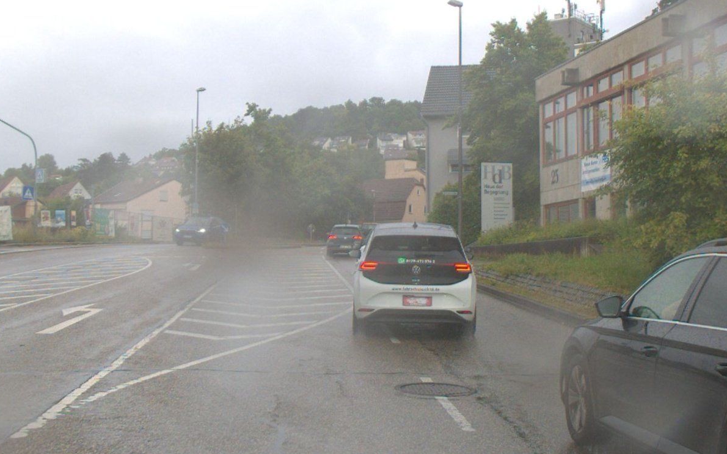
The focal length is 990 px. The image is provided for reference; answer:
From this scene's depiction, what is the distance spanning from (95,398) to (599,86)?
2870cm

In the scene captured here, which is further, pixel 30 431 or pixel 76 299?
pixel 76 299

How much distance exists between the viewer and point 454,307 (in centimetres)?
1319

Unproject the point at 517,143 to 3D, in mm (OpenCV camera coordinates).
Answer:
(6653, -3462, 42532)

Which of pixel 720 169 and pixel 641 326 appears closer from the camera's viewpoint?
pixel 641 326

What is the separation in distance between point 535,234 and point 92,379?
26411mm

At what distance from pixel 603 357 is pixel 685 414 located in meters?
1.52

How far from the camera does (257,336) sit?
13450mm

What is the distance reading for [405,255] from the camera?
13.3 metres

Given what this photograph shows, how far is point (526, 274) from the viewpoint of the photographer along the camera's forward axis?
2247 centimetres

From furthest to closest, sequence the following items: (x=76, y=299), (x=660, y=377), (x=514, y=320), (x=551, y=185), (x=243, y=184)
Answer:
(x=243, y=184) > (x=551, y=185) > (x=76, y=299) > (x=514, y=320) > (x=660, y=377)

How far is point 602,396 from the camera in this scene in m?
6.92

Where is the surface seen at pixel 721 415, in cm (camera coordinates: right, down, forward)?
(178, 90, 493)

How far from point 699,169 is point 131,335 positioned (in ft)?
28.0

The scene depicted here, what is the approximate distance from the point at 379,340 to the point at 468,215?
37.4 meters

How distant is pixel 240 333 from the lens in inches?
543

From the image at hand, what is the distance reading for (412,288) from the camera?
13171mm

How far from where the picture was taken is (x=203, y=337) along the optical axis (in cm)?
1307

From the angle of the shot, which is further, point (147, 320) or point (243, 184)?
point (243, 184)

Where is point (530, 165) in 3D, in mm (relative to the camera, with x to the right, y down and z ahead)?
(7153, -2506, 42304)

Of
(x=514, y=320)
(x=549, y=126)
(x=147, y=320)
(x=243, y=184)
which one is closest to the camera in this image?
(x=147, y=320)

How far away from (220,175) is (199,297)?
1935 inches

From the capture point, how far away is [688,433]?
5492 millimetres
